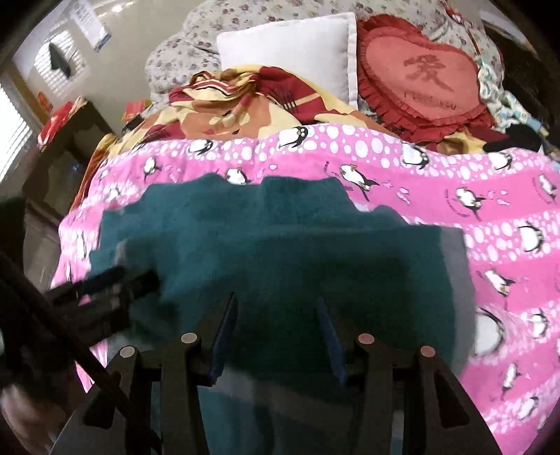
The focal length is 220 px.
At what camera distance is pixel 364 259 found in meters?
0.135

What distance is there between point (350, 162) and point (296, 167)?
74 millimetres

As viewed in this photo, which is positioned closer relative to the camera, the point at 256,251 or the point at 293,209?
the point at 256,251

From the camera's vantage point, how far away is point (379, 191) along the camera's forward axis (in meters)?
0.248

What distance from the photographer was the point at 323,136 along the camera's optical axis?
272 millimetres

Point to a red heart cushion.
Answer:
(424, 81)

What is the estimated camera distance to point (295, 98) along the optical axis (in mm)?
385

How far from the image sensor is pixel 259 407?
143 mm

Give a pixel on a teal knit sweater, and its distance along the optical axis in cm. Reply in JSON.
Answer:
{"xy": [280, 238], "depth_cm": 15.3}

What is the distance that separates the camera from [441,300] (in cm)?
11.5

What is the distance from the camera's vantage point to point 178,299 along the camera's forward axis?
15.0 centimetres

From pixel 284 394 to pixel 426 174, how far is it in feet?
1.052

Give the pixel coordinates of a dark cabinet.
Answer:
[63,150]

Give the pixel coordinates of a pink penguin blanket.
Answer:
(507,245)

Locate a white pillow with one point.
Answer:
(287,48)

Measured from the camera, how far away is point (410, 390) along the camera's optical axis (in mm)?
55

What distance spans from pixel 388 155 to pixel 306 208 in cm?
17.0

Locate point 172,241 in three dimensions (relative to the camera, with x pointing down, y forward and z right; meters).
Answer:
(0.001, 0.179, -0.093)

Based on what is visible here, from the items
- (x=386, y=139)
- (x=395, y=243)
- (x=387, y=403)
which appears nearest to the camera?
(x=387, y=403)

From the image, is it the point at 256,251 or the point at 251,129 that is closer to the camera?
the point at 256,251

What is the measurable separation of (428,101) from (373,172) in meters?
0.325

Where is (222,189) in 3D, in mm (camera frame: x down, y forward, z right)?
(-55, 222, -57)
